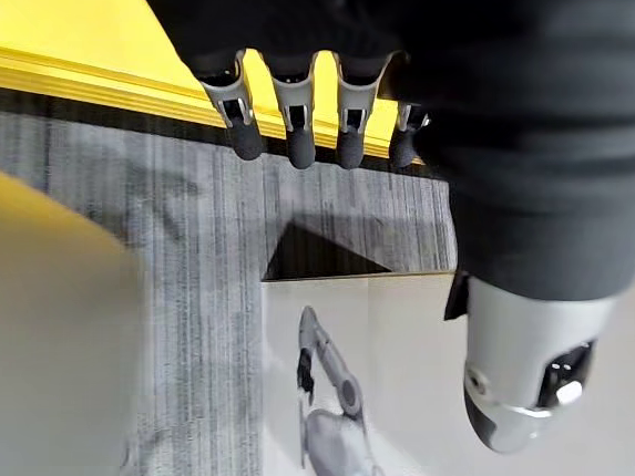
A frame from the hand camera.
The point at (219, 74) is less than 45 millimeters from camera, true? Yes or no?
no
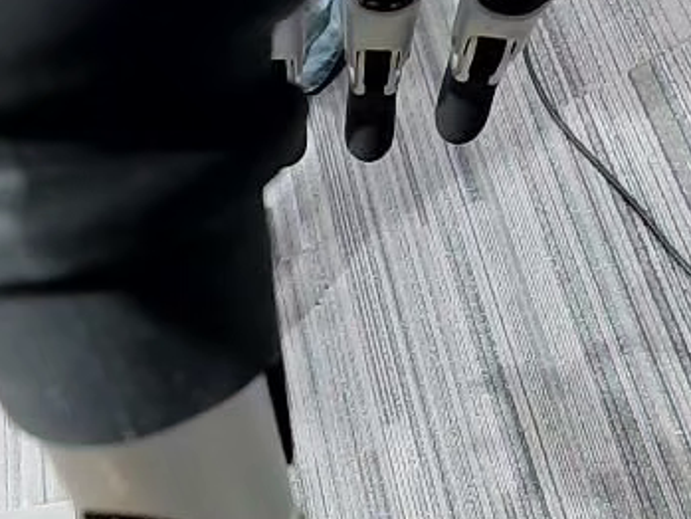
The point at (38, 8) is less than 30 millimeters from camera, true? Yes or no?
no
